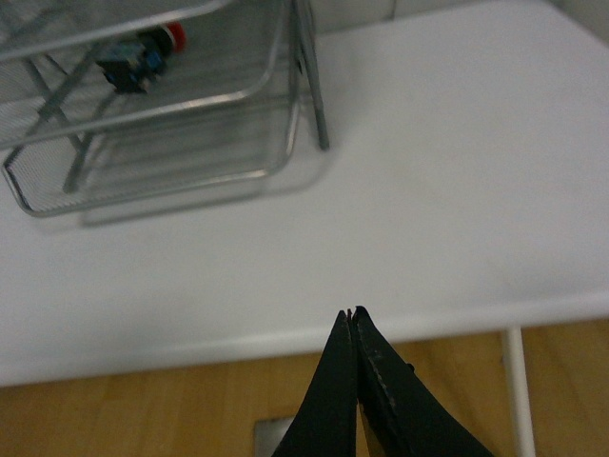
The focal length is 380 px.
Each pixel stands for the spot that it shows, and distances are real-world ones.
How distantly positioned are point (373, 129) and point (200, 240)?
0.637 feet

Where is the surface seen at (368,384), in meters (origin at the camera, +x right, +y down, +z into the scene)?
(0.013, 0.031, 0.078)

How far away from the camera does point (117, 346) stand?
0.272 meters

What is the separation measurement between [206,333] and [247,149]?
0.649ft

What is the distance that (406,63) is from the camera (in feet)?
1.430

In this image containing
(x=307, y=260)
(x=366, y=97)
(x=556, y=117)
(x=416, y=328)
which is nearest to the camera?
(x=416, y=328)

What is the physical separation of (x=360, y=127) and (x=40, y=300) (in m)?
0.325

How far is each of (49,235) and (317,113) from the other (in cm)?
28.5

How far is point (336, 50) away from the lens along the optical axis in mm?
485

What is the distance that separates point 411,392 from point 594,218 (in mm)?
268

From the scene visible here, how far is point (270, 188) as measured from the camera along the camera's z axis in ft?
1.120

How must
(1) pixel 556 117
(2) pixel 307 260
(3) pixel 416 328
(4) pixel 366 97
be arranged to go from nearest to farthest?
(3) pixel 416 328 < (2) pixel 307 260 < (1) pixel 556 117 < (4) pixel 366 97

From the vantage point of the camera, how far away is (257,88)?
0.847 feet

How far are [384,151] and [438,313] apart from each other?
16.4cm

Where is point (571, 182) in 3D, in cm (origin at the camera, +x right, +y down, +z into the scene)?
(20.3, -3.9, 28.6)

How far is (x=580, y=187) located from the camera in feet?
0.923

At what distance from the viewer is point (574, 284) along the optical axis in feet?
0.780

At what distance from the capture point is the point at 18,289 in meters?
0.327

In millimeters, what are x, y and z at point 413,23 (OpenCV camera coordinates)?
(143, -276, 495)

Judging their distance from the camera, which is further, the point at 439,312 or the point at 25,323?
the point at 25,323

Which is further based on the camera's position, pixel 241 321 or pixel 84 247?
pixel 84 247

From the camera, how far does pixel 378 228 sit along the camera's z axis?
0.956 ft

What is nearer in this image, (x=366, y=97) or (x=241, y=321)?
(x=241, y=321)
